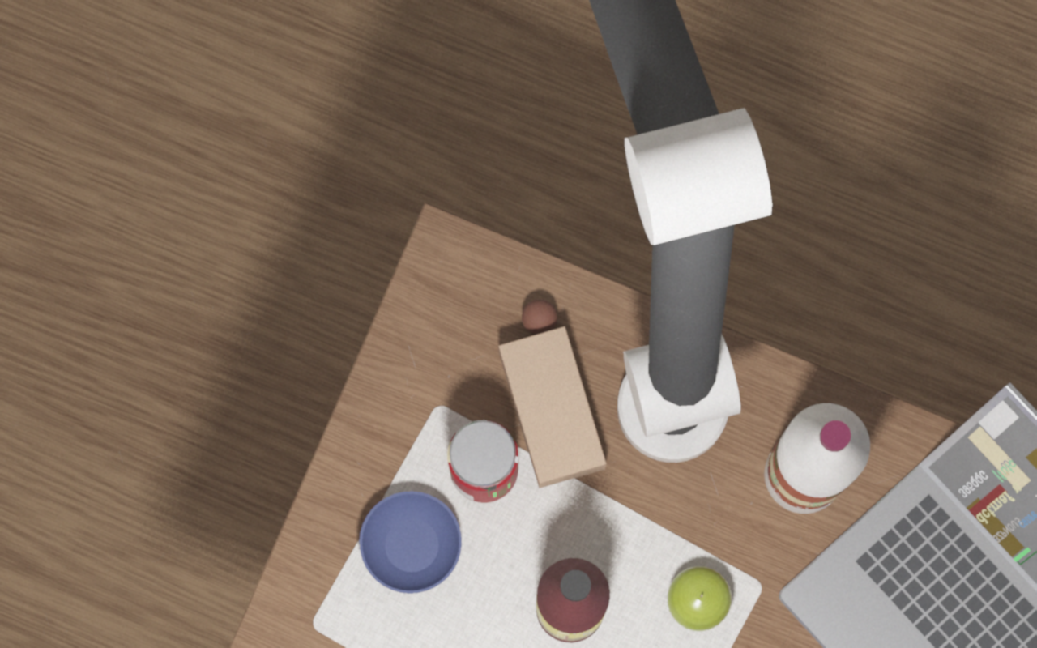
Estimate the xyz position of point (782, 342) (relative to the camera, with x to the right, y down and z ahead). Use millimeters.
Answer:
(372, 26, 3836)

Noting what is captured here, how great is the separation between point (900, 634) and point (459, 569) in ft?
1.600

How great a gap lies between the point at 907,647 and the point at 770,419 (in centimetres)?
29.3

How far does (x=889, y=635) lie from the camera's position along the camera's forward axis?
297.0 cm

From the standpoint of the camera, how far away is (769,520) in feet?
9.857

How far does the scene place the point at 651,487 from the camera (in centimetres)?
301.1

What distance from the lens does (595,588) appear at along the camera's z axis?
2766 millimetres

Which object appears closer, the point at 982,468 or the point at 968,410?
the point at 982,468

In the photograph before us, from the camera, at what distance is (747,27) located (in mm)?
3918

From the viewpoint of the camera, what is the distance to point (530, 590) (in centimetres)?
298.9

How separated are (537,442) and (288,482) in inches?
35.58

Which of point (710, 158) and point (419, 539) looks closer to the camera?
point (710, 158)

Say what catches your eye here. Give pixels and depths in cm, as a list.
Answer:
- jar [483, 461]: 287.8 cm
- ball [539, 317]: 300.5 cm

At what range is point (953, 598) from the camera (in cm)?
297.6

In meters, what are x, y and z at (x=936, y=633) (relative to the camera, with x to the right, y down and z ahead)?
(0.457, 0.339, 2.969)

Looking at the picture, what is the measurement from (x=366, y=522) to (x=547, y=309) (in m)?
0.309

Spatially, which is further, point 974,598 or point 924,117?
point 924,117

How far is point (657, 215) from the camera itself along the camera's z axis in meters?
2.233
